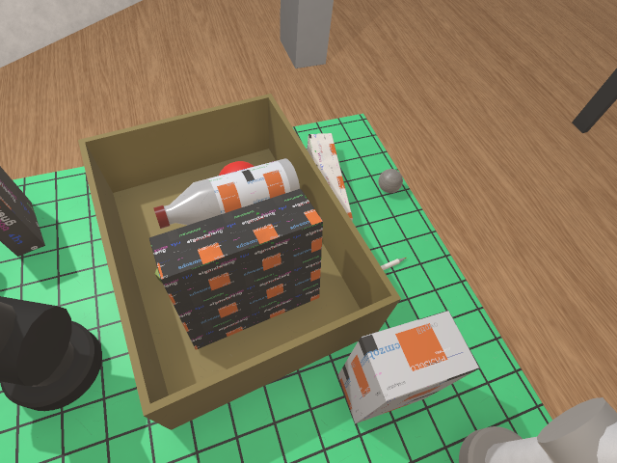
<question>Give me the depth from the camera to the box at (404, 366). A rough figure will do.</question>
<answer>It's 38 cm away.</answer>
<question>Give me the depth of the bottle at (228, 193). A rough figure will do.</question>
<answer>It's 53 cm away.</answer>
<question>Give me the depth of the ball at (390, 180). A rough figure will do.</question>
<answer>It's 67 cm away.</answer>
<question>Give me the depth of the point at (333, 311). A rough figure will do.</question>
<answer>It's 57 cm away.</answer>
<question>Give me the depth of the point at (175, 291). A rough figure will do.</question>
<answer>It's 42 cm away.</answer>
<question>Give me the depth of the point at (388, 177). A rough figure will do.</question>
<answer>It's 67 cm away.</answer>
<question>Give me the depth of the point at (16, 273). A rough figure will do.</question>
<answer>Approximately 57 cm.</answer>
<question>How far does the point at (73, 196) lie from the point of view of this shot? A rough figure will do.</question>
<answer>The point at (73, 196) sits about 65 cm away.</answer>
